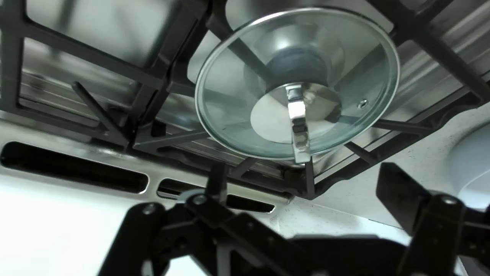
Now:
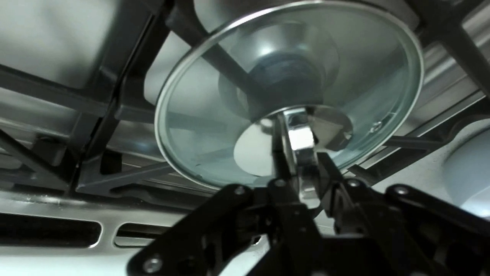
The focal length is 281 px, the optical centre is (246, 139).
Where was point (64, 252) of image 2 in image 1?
[121, 195]
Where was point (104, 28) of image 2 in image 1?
[161, 27]
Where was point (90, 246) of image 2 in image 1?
[139, 192]
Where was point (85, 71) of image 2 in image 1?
[142, 57]
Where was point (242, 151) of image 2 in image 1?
[255, 120]
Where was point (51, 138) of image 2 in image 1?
[117, 108]
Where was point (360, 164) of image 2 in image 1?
[365, 147]
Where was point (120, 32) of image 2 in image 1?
[174, 30]
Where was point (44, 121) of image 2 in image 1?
[114, 95]
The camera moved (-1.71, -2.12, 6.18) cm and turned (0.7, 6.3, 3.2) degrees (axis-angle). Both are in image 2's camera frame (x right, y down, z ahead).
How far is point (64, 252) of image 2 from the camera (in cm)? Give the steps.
Same point in image 1: (121, 195)
Lens distortion: small
Corrected for the turn = (121, 195) rotated by (-0.7, -6.3, -3.2) degrees = (85, 210)
Parallax in y = 210 − 252 = -42 px
Pixels from centre = 210 − 139 = 71 px
Depth = (focal length × move down − pixels from centre × move ahead) ÷ parallax = (281 × (-2.12) − 71 × 6.18) ÷ (-42) = (-595.72 − 438.78) ÷ (-42) = -1034.5 ÷ (-42) = 24.6 cm
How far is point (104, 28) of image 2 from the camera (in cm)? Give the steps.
Same point in image 1: (161, 27)
Lens distortion: small
Corrected for the turn = (161, 27) rotated by (-0.7, -6.3, -3.2) degrees = (120, 32)
Parallax in x = 120 − 104 = 16 px
Pixels from centre = 120 − 246 = -126 px
Depth = (focal length × move right − pixels from centre × move ahead) ÷ parallax = (281 × (-1.71) − (-126) × 6.18) ÷ 16 = (-480.51 − (-778.68)) ÷ 16 = 298.17 ÷ 16 = 18.6 cm
